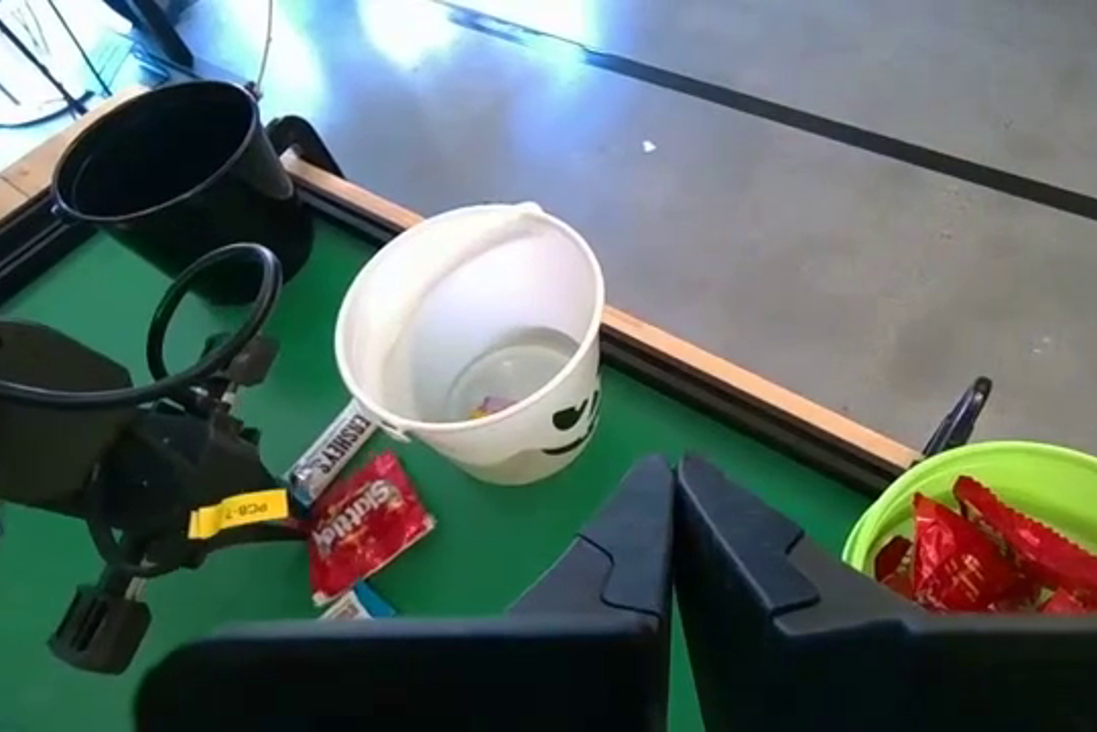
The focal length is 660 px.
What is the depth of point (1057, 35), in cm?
193.6
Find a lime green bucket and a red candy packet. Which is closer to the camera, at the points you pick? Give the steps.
Lime green bucket: pixel (1085, 497), depth ≈ 28.2 cm
Red candy packet: pixel (372, 519), depth ≈ 41.2 cm
Comparison: 28.2 < 41.2
Closer to the camera: lime green bucket
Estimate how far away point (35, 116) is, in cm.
240.9
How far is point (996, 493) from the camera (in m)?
0.290
